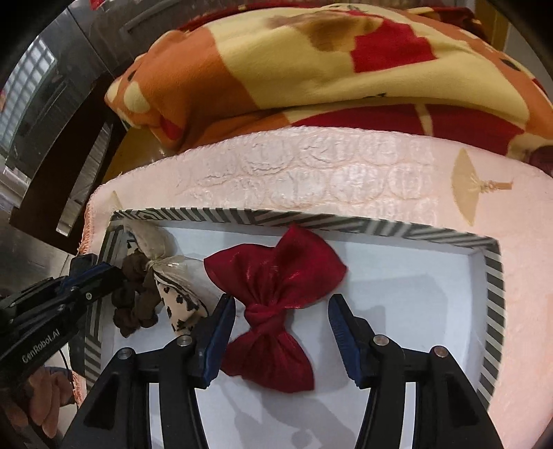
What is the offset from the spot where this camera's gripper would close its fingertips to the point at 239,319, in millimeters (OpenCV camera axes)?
(-29, 16, 13)

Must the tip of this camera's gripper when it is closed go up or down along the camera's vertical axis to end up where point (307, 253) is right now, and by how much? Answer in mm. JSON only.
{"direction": "up", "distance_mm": 31}

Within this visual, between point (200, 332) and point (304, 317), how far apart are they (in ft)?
0.245

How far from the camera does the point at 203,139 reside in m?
0.187

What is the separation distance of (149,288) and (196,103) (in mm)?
151

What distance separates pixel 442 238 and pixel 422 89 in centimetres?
12.3

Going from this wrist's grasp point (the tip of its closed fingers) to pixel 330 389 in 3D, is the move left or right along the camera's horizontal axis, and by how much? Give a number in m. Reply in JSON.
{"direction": "right", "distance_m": 0.034}

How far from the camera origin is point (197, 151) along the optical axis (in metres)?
0.170

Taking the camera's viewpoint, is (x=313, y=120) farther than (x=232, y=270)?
Yes

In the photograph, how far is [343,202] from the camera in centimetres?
15.2

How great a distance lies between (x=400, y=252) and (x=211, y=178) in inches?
6.33

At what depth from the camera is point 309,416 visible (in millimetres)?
111

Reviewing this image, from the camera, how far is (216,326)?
0.086m

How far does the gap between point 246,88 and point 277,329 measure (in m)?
0.174

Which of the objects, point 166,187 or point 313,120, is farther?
point 166,187

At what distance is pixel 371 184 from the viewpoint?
0.147 metres

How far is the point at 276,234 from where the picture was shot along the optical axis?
0.154 m

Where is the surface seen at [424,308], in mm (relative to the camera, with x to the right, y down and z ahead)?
(104, 46, 120)

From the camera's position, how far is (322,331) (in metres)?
0.131

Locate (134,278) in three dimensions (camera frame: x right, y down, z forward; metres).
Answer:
(-0.116, 0.028, 0.141)

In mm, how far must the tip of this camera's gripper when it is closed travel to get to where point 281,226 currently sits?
53

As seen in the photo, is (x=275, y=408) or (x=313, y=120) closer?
(x=275, y=408)

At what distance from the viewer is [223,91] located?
0.429ft

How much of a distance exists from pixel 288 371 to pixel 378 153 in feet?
0.550

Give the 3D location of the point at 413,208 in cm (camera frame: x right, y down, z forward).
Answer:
(10.6, -2.8, 14.3)
